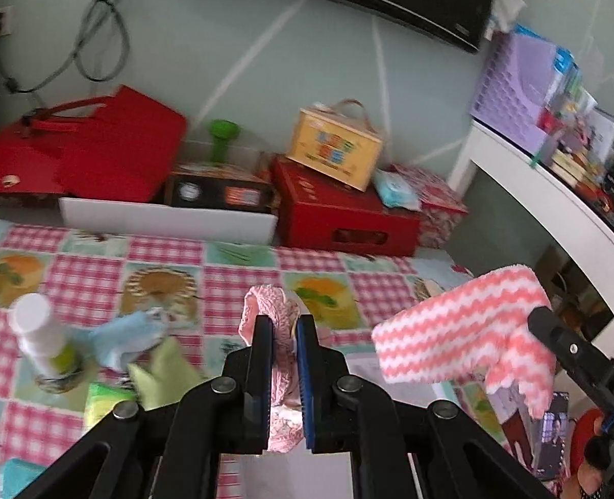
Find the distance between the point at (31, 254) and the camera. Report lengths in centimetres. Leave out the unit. 35.0
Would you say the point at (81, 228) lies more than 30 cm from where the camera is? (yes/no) yes
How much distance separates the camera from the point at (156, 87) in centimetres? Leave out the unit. 61.2
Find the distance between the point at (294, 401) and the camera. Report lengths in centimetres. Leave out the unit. 11.7
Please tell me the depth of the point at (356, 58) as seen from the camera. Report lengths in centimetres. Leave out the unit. 67.7
